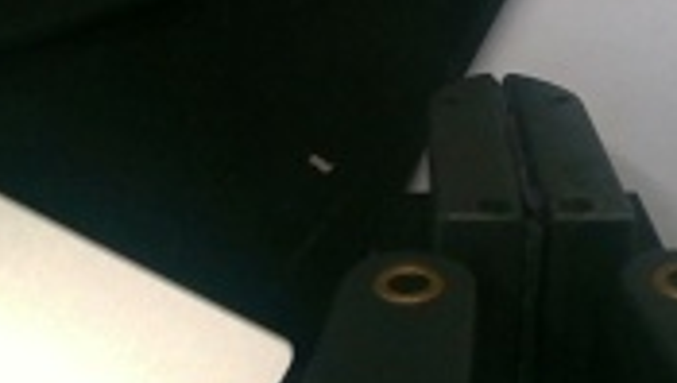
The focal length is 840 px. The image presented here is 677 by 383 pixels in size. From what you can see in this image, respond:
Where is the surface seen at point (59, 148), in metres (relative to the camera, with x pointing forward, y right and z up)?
(0.127, -0.040, 0.007)

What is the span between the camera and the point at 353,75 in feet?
0.39

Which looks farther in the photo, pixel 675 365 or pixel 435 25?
pixel 435 25

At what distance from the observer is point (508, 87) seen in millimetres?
96

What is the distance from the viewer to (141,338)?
0.374ft

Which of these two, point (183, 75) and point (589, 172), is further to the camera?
point (183, 75)

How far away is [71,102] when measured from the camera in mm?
129

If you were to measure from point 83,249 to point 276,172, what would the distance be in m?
0.03

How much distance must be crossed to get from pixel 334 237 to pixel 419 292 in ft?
0.09

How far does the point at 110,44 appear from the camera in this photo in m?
0.13

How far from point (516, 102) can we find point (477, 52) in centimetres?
3.4

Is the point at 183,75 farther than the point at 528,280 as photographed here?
Yes

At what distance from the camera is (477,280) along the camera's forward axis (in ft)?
0.25

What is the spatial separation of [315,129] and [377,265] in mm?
44

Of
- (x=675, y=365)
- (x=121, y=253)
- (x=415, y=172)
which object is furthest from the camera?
(x=121, y=253)

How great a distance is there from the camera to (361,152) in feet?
0.33

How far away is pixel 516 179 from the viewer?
78 mm

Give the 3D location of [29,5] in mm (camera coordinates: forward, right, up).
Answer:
(134, -48, 29)

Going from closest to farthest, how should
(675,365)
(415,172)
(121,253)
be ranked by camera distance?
(675,365) < (415,172) < (121,253)

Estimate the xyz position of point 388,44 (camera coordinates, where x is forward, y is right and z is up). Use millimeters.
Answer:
(125, 8, 22)

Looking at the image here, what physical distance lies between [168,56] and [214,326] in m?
0.04

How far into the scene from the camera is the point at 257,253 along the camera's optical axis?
0.376ft

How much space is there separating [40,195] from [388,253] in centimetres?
6.8
